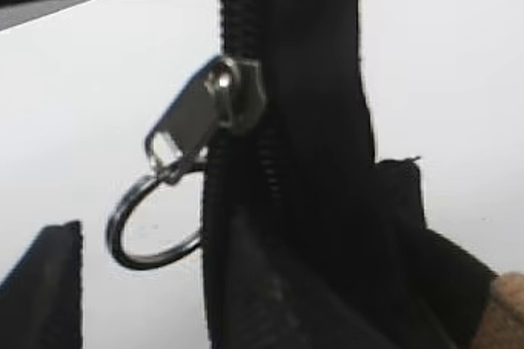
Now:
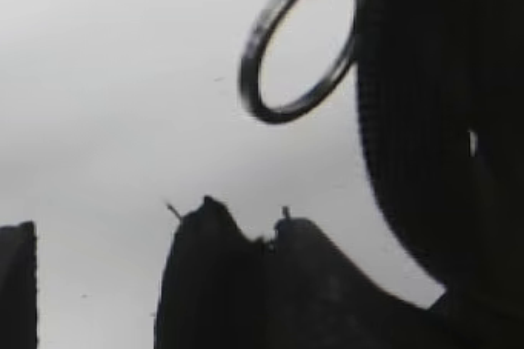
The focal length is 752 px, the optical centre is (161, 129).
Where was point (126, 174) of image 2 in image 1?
hidden
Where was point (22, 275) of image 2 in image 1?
on the gripper
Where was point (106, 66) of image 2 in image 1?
[48, 210]
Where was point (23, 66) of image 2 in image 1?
out of view
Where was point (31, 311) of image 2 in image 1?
on the gripper
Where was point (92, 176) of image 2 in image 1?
hidden
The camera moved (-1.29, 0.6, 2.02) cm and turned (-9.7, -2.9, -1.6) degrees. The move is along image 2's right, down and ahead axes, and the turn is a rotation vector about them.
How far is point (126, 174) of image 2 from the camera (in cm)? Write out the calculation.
Match in image 1: hidden, so can't triangulate
Depth ≈ 38.3 cm
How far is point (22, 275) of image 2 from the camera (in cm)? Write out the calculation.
Match in image 1: it moves with the camera, so can't triangulate
Depth ≈ 10.6 cm
